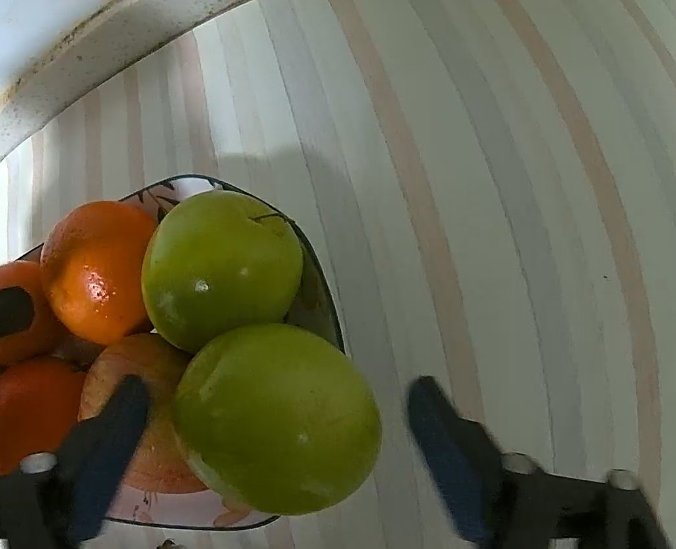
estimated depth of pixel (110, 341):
14.8cm
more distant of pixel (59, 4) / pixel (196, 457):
pixel (59, 4)
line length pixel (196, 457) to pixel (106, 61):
24.5cm
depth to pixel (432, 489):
15.3cm
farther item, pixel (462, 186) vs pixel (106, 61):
pixel (106, 61)
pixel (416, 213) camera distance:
16.6cm
